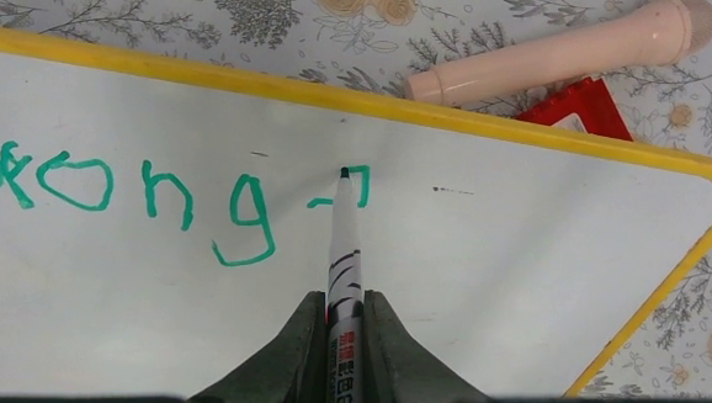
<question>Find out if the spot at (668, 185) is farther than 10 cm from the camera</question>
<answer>Yes.</answer>
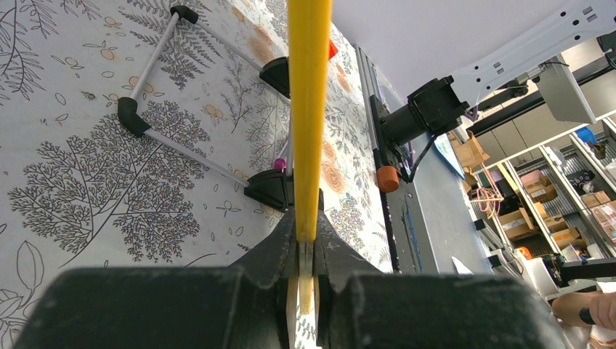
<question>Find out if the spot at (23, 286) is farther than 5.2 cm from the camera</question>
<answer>Yes.</answer>
